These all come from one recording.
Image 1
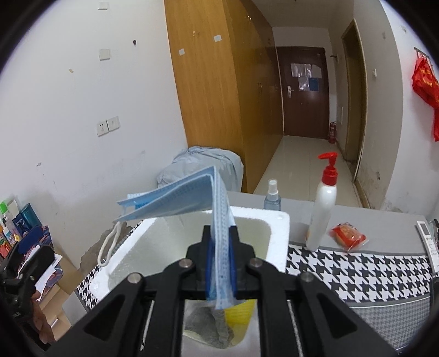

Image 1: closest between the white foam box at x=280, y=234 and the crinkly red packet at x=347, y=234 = white foam box
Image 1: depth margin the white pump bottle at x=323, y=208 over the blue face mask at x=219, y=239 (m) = 0.15
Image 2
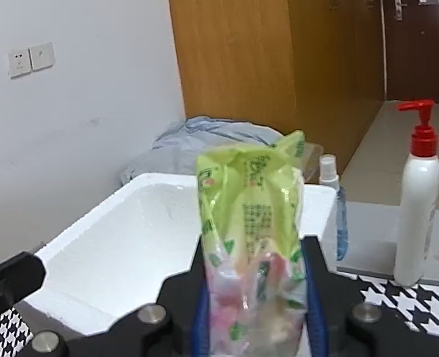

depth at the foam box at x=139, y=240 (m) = 0.30
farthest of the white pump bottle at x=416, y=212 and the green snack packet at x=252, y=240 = white pump bottle
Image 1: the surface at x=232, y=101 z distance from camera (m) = 1.19
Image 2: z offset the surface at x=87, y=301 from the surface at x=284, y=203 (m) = 0.14
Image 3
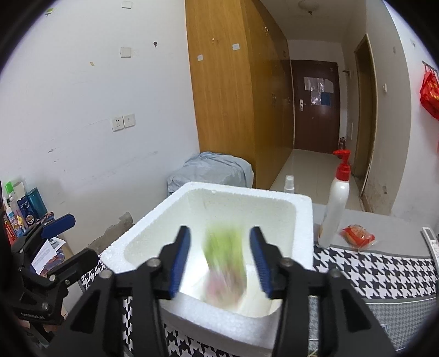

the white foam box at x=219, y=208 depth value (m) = 0.23
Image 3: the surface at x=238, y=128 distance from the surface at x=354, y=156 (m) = 2.13
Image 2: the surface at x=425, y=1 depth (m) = 2.81
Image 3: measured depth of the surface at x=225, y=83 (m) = 1.21
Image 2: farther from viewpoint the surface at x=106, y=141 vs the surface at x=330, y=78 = surface at x=330, y=78
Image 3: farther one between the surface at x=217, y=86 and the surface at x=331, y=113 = surface at x=331, y=113
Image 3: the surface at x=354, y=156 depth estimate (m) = 2.04
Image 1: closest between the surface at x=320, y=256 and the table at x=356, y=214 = surface at x=320, y=256
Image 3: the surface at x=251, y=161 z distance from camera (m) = 1.44
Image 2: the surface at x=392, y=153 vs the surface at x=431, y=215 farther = surface at x=392, y=153
